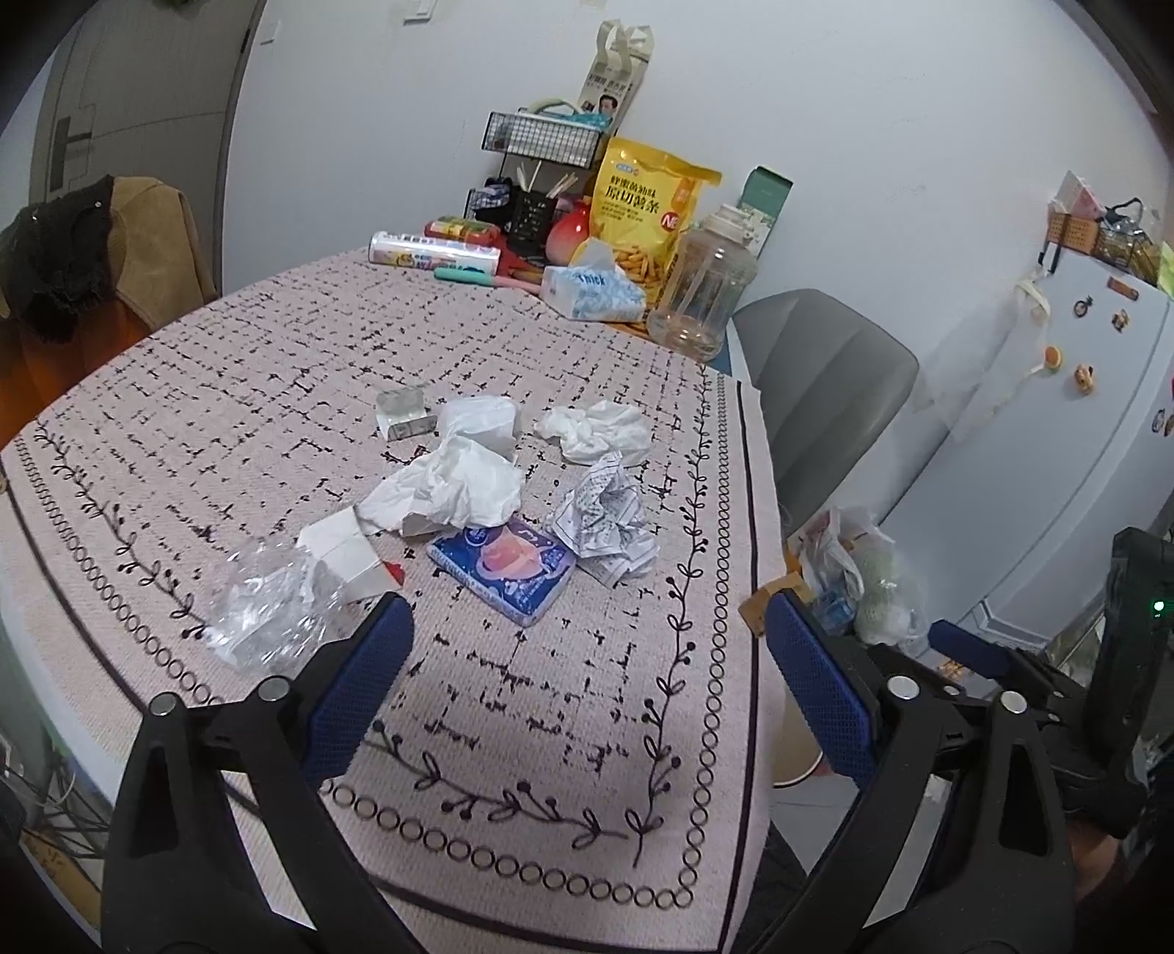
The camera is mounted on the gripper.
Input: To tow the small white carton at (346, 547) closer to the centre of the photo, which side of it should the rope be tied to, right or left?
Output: right
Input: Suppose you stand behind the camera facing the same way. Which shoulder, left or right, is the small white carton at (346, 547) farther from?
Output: right
